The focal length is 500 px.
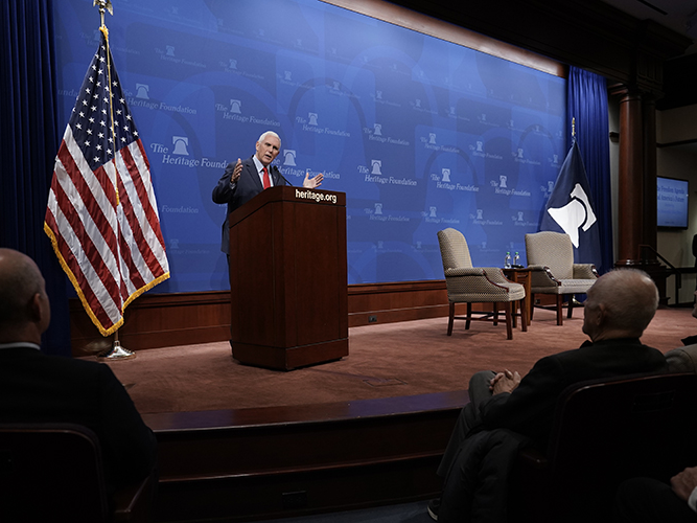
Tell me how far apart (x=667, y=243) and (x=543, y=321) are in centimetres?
517

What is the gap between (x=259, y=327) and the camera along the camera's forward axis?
3.22 metres

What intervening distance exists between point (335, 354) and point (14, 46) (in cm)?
316

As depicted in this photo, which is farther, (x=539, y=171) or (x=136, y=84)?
(x=539, y=171)

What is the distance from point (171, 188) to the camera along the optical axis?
14.1 ft

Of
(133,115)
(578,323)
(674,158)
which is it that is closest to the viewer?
(133,115)

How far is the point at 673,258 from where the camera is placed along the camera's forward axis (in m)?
9.61

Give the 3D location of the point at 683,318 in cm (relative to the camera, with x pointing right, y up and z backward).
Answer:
(416, -71, -639)

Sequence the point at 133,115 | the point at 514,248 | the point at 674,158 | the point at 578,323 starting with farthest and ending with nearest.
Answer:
the point at 674,158 > the point at 514,248 > the point at 578,323 > the point at 133,115

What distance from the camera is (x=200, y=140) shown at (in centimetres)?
443

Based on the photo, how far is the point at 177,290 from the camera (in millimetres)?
4322

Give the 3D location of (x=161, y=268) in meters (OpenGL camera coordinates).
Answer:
(-1.53, -0.06, -4.04)

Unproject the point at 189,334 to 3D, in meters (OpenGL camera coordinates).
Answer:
(-1.40, -0.64, -4.35)

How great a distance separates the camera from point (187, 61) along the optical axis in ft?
14.4

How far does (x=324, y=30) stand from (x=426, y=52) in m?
1.48

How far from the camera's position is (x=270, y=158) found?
3.83m

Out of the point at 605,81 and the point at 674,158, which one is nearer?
the point at 605,81

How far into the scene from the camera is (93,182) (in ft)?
12.0

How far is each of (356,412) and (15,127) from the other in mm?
3171

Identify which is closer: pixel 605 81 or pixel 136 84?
pixel 136 84

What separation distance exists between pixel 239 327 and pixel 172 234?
54.1 inches

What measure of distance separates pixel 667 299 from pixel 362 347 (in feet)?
20.9

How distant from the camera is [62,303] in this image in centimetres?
364
